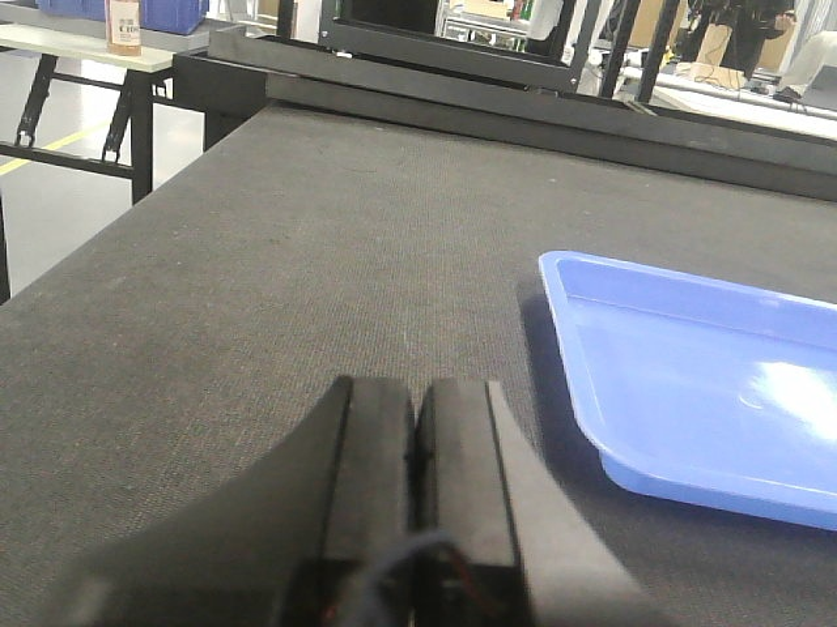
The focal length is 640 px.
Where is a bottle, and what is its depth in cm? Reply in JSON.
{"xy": [124, 24], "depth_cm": 132.4}
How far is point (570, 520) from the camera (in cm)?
7.8
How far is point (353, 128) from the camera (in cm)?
90.2
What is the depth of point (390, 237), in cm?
57.9
